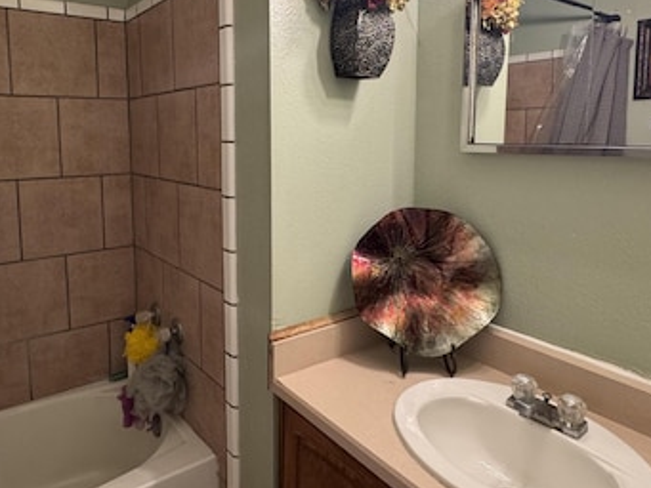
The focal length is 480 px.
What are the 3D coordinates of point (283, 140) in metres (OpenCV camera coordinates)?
(-0.11, -0.25, 1.12)

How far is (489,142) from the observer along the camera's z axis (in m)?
1.26

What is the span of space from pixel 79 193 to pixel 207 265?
665mm

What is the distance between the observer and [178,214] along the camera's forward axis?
1.48m

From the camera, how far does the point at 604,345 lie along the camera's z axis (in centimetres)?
115

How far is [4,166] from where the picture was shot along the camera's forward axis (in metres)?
1.47

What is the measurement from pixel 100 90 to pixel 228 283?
93cm

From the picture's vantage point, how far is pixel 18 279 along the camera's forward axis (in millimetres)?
1577

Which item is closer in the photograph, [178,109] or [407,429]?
[407,429]

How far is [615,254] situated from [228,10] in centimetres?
104

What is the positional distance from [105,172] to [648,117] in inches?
63.4

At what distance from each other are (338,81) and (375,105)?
15 cm

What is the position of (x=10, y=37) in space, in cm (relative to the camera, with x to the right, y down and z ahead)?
(-105, -69, 140)

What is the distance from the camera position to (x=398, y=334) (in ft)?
4.13

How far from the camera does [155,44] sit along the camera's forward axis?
1456 millimetres

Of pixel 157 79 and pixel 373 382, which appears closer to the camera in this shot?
pixel 373 382

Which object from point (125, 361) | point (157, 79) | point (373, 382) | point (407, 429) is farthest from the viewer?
point (125, 361)

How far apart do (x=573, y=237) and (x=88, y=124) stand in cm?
154

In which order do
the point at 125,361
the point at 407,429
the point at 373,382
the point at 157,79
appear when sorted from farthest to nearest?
the point at 125,361 > the point at 157,79 > the point at 373,382 > the point at 407,429

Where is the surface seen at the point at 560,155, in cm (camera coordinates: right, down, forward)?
(52, -21, 114)

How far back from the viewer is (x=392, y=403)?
3.82 ft

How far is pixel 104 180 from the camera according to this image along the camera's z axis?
169 cm

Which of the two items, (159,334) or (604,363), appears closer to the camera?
(604,363)
